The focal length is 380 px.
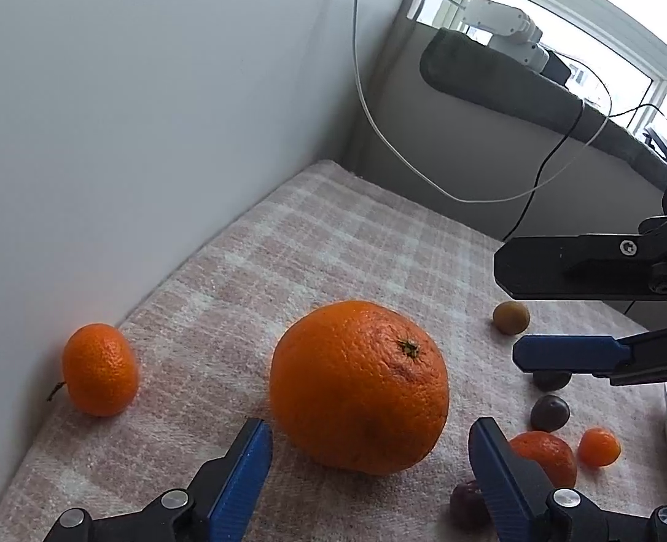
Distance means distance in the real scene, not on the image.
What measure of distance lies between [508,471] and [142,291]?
0.18 metres

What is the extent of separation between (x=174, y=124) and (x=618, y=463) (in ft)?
1.06

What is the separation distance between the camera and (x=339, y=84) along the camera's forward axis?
35.5cm

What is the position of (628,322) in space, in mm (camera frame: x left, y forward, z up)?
(-350, 347, -49)

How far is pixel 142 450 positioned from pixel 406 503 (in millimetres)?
111

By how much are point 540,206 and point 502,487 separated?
0.46 m

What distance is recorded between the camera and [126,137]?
125 mm

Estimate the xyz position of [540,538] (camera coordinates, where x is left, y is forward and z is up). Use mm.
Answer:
(-43, 55, -55)

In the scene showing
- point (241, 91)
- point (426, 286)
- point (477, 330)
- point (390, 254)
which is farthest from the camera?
point (390, 254)

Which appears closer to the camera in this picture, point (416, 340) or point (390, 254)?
point (416, 340)

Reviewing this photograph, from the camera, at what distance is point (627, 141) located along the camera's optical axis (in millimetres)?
373

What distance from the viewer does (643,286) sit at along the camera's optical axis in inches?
3.03

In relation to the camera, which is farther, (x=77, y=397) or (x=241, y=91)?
(x=241, y=91)

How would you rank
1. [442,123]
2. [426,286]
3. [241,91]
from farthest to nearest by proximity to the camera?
1. [442,123]
2. [426,286]
3. [241,91]

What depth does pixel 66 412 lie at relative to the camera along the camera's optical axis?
0.402ft

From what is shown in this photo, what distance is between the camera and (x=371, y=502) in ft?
0.43

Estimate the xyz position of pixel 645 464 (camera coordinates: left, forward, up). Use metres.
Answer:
(-0.227, 0.177, -0.133)

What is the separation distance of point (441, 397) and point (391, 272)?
0.472ft

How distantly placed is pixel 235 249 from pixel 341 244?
0.262ft

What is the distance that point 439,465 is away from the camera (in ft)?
0.49

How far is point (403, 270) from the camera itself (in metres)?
0.28

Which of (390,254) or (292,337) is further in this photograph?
(390,254)

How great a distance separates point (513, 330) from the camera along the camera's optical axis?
9.71 inches
